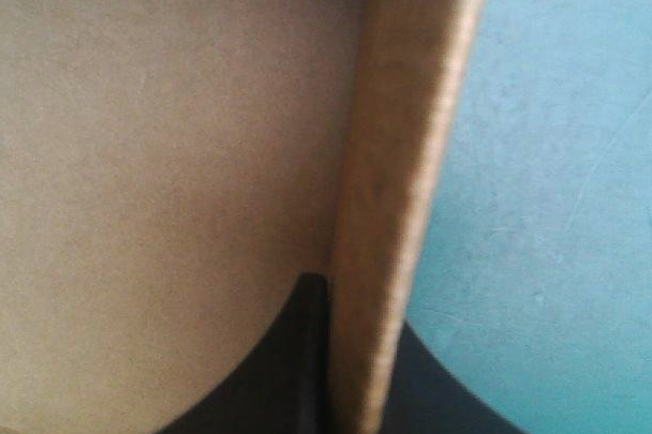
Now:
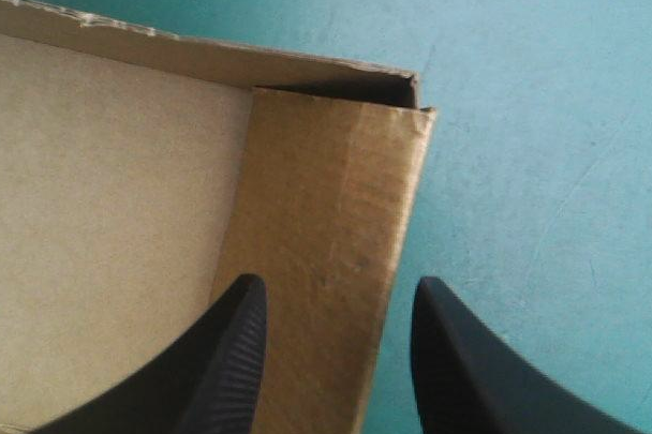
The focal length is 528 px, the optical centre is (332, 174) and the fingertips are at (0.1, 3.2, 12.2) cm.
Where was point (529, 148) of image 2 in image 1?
[578, 64]
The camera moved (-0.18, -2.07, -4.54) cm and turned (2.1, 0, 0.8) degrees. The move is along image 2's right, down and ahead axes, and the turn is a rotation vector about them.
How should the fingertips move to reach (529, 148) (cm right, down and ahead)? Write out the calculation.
In image 1: (578, 64)
Lens distortion: small
Corrected for the turn = (578, 64) rotated by (-2.1, 0, -0.8) degrees = (575, 81)
Disparity in y = 81 - 148 = -67 px
Pixels from centre = 81 - 174 = -93 px
Depth = (focal length * move down - pixels from centre * move ahead) / disparity = (528 * (-2.07) - (-93) * (-4.54)) / (-67) = (-1092.96 - 422.22) / (-67) = -1515.18 / (-67) = 22.6 cm
Right of the camera = (x - centre x) * depth / focal length = (529 - 332) * 22.6 / 528 = 8.4 cm
Down from the camera = (y - centre y) * depth / focal length = (148 - 174) * 22.6 / 528 = -1.1 cm
From the fingertips = (right, down, depth) - fingertips = (8.4, -1.1, 22.6) - (0.1, 3.2, 12.2) = (8.3, -4.3, 10.4) cm
Between the fingers? no
